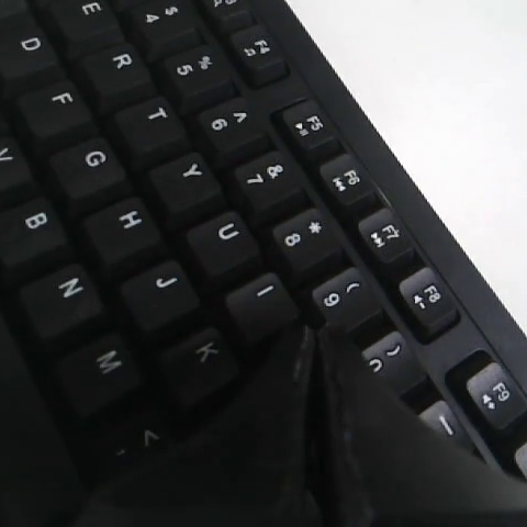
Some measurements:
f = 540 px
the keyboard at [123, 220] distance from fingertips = 0.062 metres
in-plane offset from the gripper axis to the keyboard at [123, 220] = left 0.046 metres and up 0.032 metres
